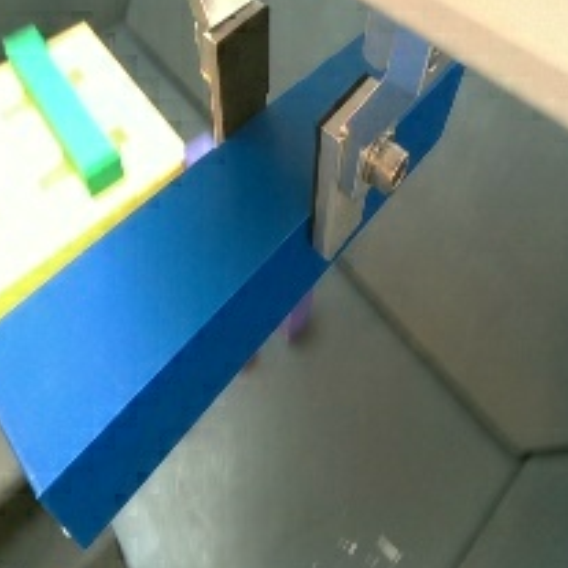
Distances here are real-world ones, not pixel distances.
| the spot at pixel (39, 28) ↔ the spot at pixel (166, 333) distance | 591 mm |
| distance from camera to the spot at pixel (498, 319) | 364 mm |
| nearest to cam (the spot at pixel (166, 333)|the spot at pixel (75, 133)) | the spot at pixel (166, 333) |
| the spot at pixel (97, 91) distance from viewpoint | 463 mm |
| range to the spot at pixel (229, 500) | 336 mm |
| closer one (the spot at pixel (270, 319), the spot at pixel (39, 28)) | the spot at pixel (270, 319) |
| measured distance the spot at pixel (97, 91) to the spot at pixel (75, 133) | 87 mm |
